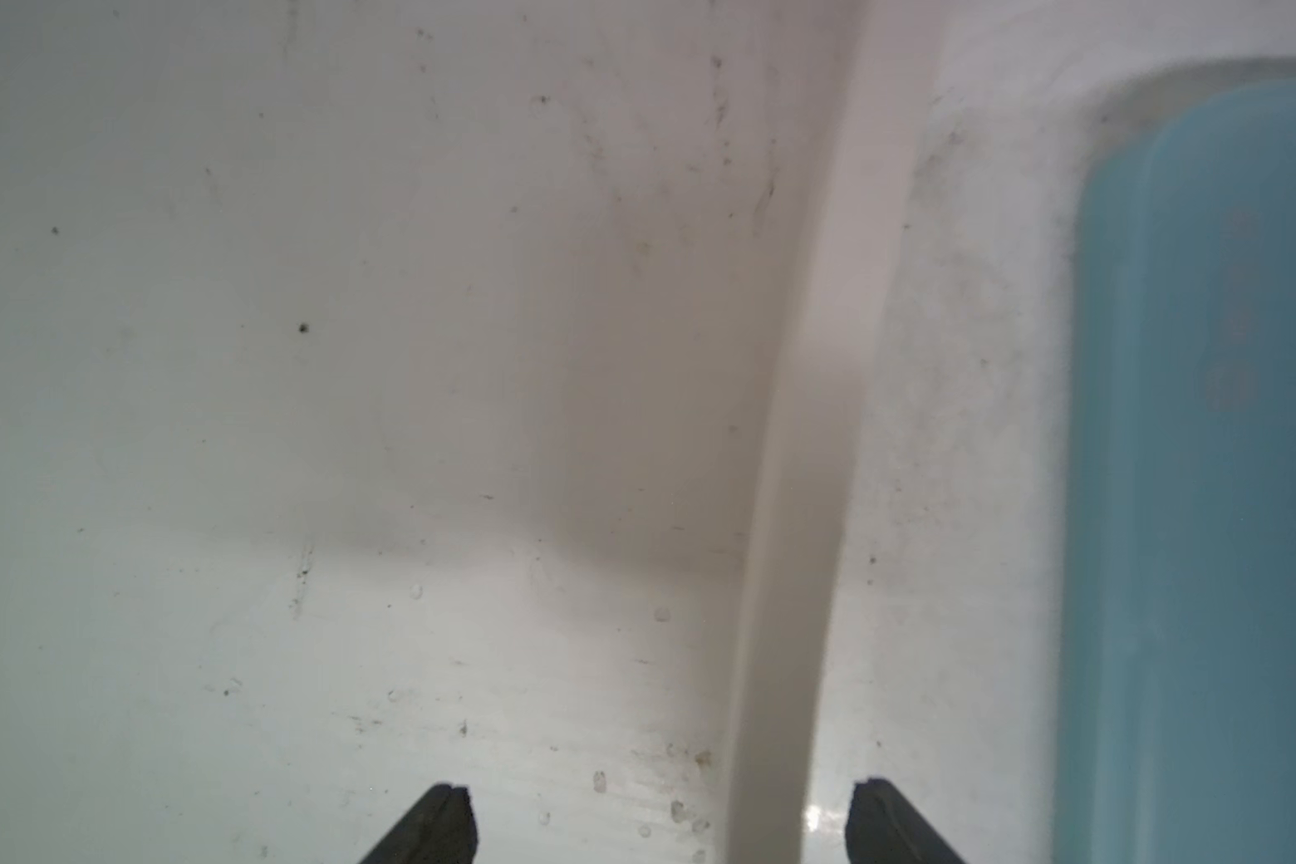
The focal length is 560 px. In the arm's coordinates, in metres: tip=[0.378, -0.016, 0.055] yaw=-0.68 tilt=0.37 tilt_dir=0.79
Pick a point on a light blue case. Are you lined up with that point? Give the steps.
Light blue case: at (1275, 230)
Going straight down, the gripper lands at: (660, 684)
Gap right in the picture ≈ 0.126 m
Gap up in the picture ≈ 0.098 m
Picture right, in the arm's axes = (cos(yaw), sin(yaw)) = (cos(-0.68), sin(-0.68)) = (0.778, -0.629)
Picture up, in the arm's axes = (-sin(yaw), cos(yaw)) = (0.629, 0.778)
Move = gap right × picture right + gap up × picture up = 0.126 × (0.778, -0.629) + 0.098 × (0.629, 0.778) = (0.160, -0.003) m
Goal = tip + move = (0.378, -0.016) + (0.160, -0.003) = (0.538, -0.019) m
Distance to move = √(0.160² + (-0.003)²) = 0.160 m
Lined up (within 0.02 m)? 0.160 ≥ 0.02, so no
